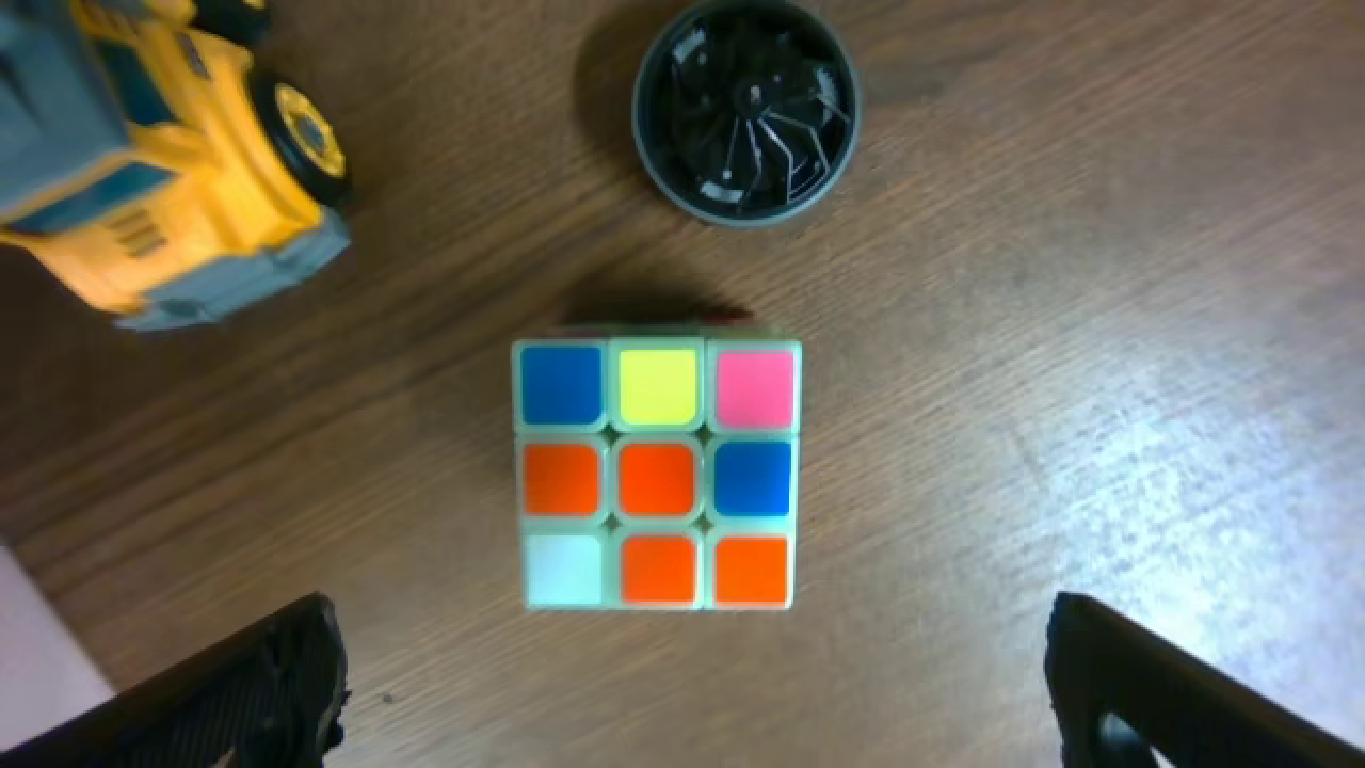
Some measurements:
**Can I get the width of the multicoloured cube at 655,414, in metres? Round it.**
0.06

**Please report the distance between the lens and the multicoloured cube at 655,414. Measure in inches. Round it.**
5

